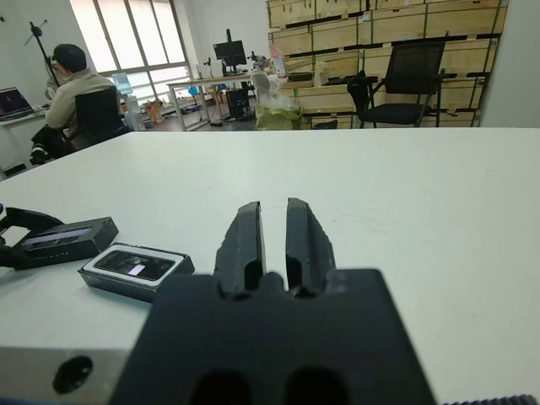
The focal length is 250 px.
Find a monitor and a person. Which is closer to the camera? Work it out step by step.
Monitor: at (225, 51), depth ≈ 355.9 cm
Person: at (77, 89), depth ≈ 172.3 cm
Depths: 172.3 < 355.9
Closer: person
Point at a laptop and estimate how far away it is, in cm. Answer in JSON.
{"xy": [16, 101], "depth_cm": 213.5}
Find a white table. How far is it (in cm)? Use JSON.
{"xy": [438, 180], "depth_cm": 38.3}
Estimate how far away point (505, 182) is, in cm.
35.8
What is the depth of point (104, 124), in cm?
192.4
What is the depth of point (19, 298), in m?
0.262
